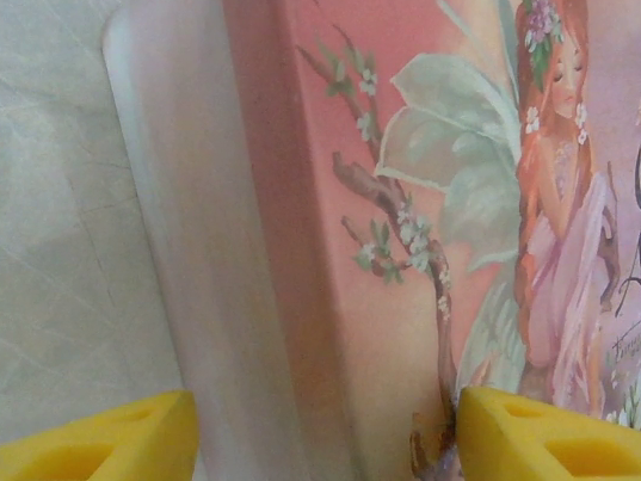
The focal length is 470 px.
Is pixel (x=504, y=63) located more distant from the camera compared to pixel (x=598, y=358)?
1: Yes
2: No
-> 2
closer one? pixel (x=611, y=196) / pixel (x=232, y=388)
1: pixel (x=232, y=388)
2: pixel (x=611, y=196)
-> 1
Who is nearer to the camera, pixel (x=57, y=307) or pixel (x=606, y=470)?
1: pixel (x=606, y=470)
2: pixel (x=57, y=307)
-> 1
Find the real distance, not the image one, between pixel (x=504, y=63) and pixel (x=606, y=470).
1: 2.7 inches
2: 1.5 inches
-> 1
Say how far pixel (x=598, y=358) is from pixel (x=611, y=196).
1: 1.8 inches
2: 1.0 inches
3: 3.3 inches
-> 1
